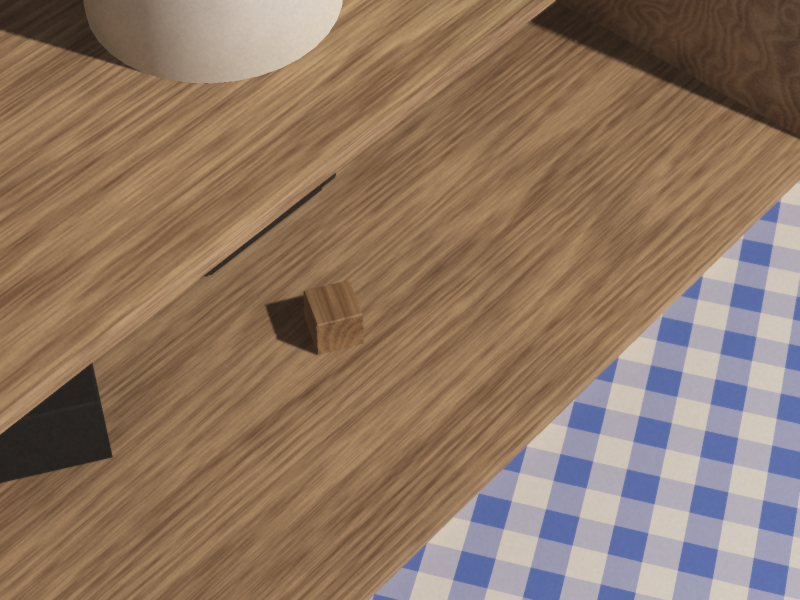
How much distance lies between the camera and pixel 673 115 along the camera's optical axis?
0.69 m

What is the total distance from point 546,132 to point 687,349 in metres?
0.12

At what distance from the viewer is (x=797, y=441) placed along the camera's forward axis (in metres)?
0.60

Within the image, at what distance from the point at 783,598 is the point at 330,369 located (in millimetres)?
179

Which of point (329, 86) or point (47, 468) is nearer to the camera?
point (329, 86)

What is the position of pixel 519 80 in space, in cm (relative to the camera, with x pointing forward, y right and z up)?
(70.8, 5.1, 9.3)

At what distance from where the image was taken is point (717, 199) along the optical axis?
2.180 ft

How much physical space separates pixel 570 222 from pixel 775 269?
0.268 feet

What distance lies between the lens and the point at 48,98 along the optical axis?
1.302ft

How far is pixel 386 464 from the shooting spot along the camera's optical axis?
58.3 cm

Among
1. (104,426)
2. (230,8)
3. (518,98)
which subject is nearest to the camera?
(230,8)

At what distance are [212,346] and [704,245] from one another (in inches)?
7.66

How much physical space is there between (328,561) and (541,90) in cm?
24.4

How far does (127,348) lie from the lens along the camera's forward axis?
61.5 centimetres

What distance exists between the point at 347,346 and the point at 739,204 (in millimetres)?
171

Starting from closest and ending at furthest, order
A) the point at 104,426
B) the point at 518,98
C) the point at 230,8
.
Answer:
the point at 230,8, the point at 104,426, the point at 518,98

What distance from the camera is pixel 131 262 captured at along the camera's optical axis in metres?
0.36

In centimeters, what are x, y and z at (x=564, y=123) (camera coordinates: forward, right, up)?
(69.2, 6.8, 7.3)

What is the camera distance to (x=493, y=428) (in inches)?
23.33

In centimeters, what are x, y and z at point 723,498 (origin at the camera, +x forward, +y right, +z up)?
(58.1, 11.3, -6.9)

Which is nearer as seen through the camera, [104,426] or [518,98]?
[104,426]

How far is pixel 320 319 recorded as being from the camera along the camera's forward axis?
602 millimetres
